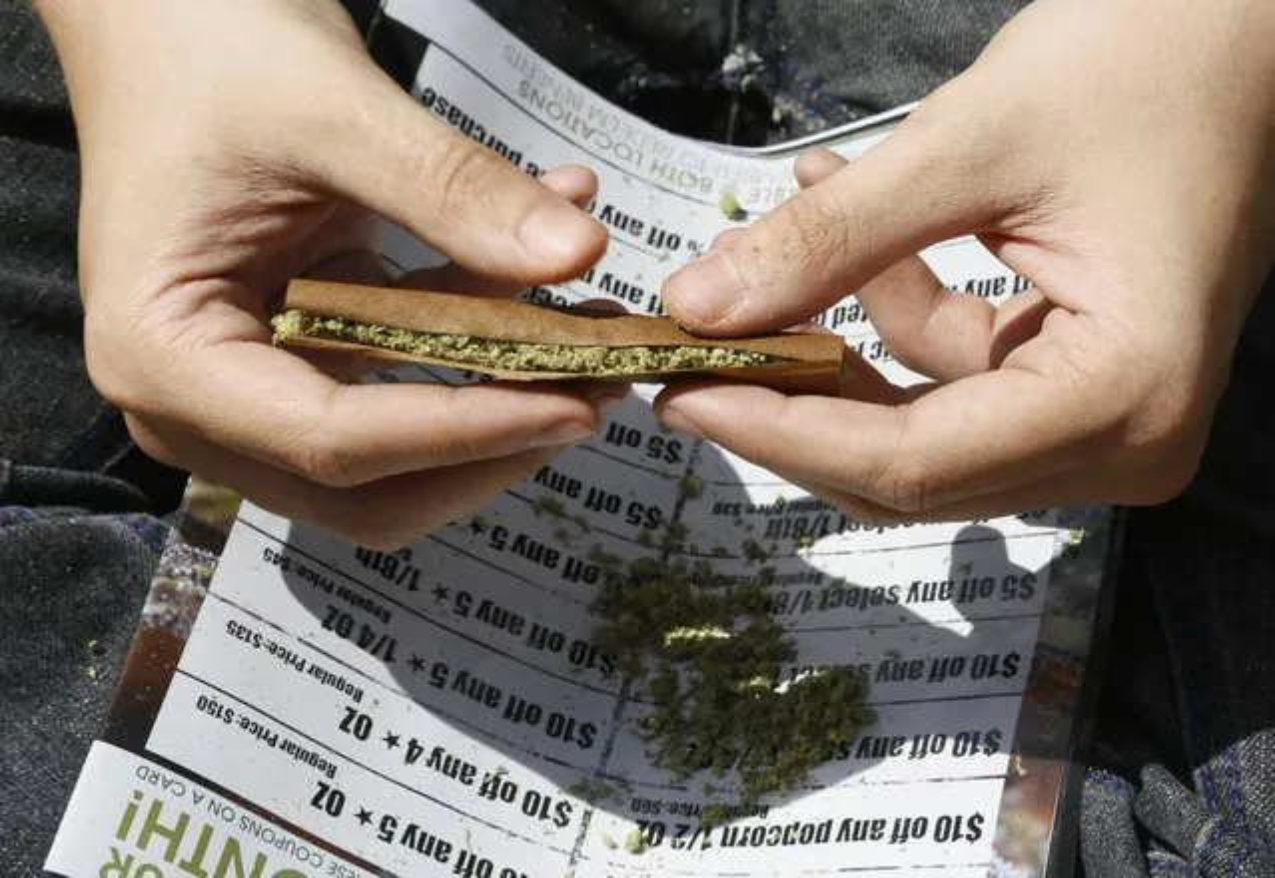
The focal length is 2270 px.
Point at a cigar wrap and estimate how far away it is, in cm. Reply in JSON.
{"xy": [543, 340], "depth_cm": 42.0}
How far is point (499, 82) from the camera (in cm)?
54.9
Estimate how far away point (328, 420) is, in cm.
42.8
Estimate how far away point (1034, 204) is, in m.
0.431
